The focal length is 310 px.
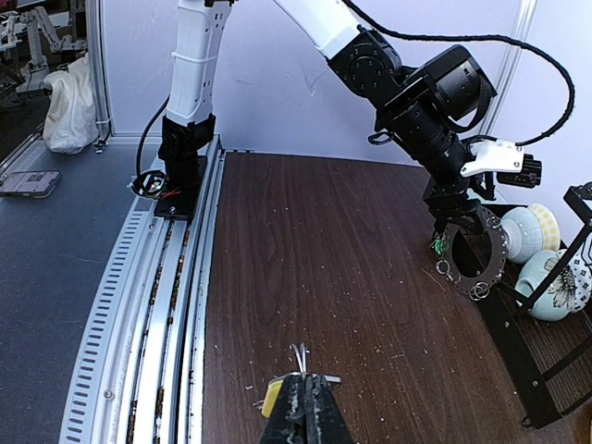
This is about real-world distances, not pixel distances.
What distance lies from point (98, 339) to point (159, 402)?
11.3 cm

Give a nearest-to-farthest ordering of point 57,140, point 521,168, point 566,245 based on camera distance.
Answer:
point 521,168 → point 566,245 → point 57,140

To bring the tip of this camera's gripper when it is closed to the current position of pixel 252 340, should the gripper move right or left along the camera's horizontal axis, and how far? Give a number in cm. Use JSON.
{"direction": "left", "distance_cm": 5.8}

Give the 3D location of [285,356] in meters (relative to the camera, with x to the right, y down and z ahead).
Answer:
(-0.017, 0.163, 0.348)

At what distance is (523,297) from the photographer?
1.095 feet

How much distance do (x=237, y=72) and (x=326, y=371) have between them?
0.606 metres

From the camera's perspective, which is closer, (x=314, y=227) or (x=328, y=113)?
(x=314, y=227)

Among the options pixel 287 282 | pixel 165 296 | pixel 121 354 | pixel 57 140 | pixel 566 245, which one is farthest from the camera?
pixel 57 140

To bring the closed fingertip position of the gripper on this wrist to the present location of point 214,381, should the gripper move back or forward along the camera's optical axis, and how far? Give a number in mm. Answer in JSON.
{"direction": "forward", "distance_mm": 218}

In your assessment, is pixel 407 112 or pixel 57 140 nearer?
pixel 407 112

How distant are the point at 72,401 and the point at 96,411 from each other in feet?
0.110

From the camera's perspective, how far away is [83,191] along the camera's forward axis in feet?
1.668

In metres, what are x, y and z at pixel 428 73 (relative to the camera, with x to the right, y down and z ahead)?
(0.128, -0.145, 0.272)

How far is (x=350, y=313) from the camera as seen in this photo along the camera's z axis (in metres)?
0.410

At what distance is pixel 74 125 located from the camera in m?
0.553

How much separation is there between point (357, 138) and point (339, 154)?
0.215ft

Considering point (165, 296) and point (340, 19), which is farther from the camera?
point (165, 296)

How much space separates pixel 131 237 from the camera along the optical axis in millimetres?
447

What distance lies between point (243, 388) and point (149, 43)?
678 mm

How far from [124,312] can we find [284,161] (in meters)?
0.458

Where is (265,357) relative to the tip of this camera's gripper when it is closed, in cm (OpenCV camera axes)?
(-4.1, 10.8, 25.2)

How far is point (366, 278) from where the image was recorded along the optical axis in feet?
1.510

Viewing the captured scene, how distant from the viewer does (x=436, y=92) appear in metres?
0.274

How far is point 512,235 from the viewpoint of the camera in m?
0.468

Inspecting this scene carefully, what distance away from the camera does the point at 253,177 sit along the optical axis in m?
0.621

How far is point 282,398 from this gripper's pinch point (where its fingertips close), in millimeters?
19

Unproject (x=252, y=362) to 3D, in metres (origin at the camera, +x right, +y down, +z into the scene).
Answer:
(-0.054, 0.166, 0.337)
